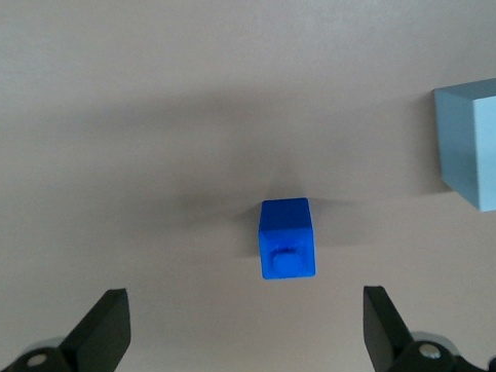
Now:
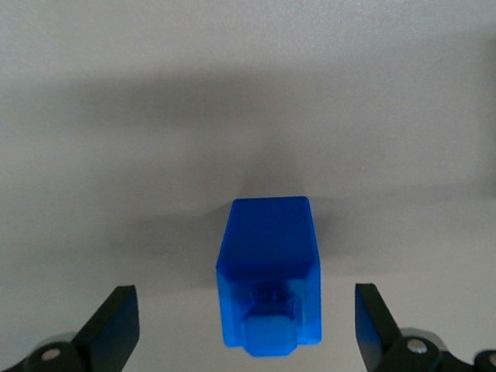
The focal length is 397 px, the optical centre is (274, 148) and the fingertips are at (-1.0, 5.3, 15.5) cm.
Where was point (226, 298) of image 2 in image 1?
[264, 249]
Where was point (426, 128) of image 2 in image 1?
[375, 154]
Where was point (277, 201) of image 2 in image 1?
[289, 200]
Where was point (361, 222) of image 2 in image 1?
[340, 212]
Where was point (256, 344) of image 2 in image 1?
[280, 269]
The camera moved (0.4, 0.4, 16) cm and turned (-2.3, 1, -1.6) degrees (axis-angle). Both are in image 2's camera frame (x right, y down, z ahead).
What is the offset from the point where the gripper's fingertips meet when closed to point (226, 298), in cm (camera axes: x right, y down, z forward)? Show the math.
Match in image 1: (264, 249)
Lens distortion: small
With the camera's turn undone = (264, 249) rotated by (2.3, -1, 1.6) degrees = (255, 232)
Disparity in y = 232 - 298 = -66 px
Pixels from centre = 232 - 148 = 84 px
Depth = (focal length * move down - pixels from centre * move ahead) / disparity = (397 * 0.4 - 84 * 16) / (-66) = (158.8 - 1344) / (-66) = -1185.2 / (-66) = 18.0 cm
Right of the camera = (x - centre x) * depth / focal length = (226 - 274) * 18.0 / 397 = -2.2 cm
Down from the camera = (y - centre y) * depth / focal length = (298 - 148) * 18.0 / 397 = 6.8 cm
Offset = (right, down, depth) - fingertips = (-2.2, 6.8, 18.0) - (-1.0, 5.3, 15.5) = (-1.2, 1.5, 2.5) cm
Between the fingers? no
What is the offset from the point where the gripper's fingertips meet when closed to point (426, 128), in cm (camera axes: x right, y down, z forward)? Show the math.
Match in image 1: (375, 154)
Lens distortion: small
With the camera's turn undone = (375, 154) rotated by (2.3, -1, 1.6) degrees = (368, 141)
Disparity in x = 368 - 426 = -58 px
Pixels from centre = 368 - 274 = 94 px
Depth = (focal length * move right - pixels from centre * move ahead) / disparity = (397 * 0.4 - 94 * 16) / (-58) = (158.8 - 1504) / (-58) = -1345.2 / (-58) = 23.2 cm
Right of the camera = (x - centre x) * depth / focal length = (426 - 274) * 23.2 / 397 = 8.9 cm
Down from the camera = (y - centre y) * depth / focal length = (128 - 148) * 23.2 / 397 = -1.2 cm
Offset = (right, down, depth) - fingertips = (8.9, -1.2, 23.2) - (-1.0, 5.3, 15.5) = (9.9, -6.5, 7.7) cm
Between the fingers? no
